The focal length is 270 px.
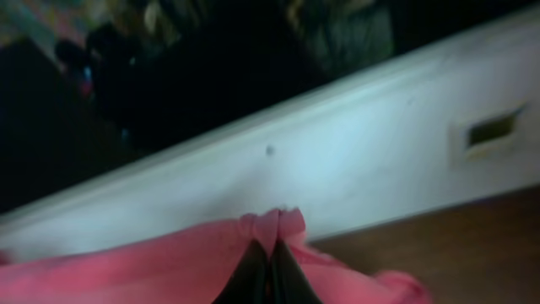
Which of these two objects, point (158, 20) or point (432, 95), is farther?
point (158, 20)

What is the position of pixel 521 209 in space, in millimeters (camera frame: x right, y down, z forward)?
(562, 130, 600)

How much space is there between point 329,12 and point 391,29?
0.115 meters

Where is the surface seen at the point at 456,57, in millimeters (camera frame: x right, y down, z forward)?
(319, -159, 458)

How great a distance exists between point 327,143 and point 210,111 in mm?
270

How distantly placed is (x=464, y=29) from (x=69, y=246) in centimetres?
108.9

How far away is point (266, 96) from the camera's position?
1.915ft

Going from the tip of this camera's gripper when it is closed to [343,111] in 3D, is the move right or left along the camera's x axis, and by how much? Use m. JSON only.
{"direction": "right", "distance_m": 0.143}

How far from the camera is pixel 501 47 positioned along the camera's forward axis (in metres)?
0.440

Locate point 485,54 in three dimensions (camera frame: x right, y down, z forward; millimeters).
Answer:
(360, -160, 448)

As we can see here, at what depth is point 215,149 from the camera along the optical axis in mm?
573

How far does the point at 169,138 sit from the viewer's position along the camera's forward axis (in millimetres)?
673

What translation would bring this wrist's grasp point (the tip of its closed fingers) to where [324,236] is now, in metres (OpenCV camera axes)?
(0.155, 0.199, 0.650)

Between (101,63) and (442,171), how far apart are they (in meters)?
0.788

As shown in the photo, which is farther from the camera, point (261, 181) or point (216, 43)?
point (261, 181)

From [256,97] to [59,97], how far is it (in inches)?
18.93

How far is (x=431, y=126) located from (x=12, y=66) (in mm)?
918

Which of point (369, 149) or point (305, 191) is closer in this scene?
point (369, 149)

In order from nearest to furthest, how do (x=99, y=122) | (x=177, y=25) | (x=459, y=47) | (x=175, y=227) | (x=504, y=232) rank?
(x=459, y=47) < (x=177, y=25) < (x=504, y=232) < (x=99, y=122) < (x=175, y=227)

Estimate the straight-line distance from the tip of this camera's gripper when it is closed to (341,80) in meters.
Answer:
0.476

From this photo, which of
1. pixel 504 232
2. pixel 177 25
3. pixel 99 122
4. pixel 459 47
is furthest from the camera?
pixel 99 122

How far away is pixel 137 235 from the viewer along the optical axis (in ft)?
2.477

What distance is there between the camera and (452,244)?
60.4cm

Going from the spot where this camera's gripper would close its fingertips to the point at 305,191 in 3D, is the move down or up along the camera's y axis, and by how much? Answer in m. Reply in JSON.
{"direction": "down", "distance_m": 0.059}

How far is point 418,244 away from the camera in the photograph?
0.634 meters

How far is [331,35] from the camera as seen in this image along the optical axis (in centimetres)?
50.5

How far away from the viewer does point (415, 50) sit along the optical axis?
1.610 ft
